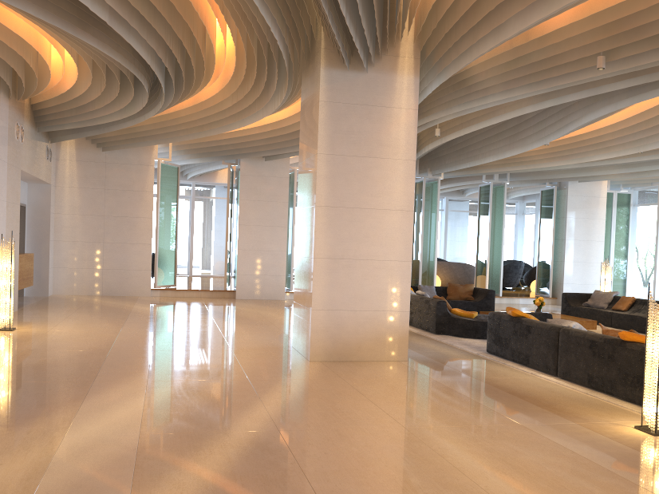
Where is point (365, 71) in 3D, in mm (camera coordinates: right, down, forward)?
(431, -2120, 8631)

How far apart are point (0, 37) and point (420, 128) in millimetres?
6762

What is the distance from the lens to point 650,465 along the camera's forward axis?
15.3 ft

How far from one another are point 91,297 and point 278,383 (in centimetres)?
1102

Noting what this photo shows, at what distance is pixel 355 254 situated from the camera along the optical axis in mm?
8627

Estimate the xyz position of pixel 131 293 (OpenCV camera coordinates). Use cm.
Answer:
(-490, 115, 1757)

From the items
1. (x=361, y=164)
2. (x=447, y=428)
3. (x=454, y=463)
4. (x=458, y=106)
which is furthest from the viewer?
(x=458, y=106)

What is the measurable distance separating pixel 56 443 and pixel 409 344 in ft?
21.1

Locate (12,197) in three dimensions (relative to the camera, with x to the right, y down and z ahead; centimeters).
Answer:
(-554, -86, 1254)

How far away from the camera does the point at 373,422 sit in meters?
5.59

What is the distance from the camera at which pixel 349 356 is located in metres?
8.62

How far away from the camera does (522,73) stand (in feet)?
29.8

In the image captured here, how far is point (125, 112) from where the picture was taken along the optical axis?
12.4m

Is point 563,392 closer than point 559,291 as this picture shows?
Yes

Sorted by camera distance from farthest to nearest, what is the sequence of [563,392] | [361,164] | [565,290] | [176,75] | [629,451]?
[565,290] > [176,75] > [361,164] > [563,392] > [629,451]

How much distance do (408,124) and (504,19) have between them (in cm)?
223

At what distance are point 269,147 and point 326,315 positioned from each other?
28.1 feet

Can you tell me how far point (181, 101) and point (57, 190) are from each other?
20.3ft

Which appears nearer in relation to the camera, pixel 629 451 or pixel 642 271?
pixel 629 451

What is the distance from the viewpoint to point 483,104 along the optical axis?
34.1ft

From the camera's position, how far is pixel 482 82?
986cm

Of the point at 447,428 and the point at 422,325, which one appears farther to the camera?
the point at 422,325

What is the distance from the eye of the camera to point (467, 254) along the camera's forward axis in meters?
27.5
